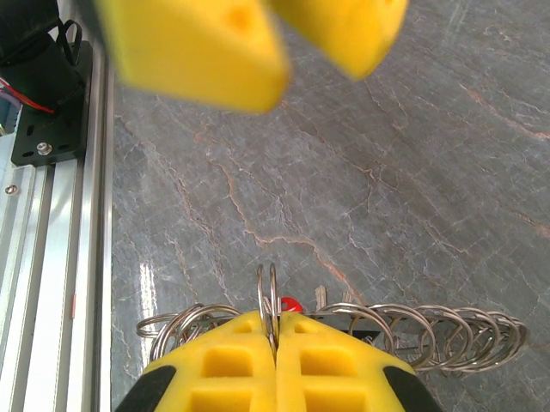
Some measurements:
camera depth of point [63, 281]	27.4cm.
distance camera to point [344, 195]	30.4cm.
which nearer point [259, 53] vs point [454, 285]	Point [259, 53].
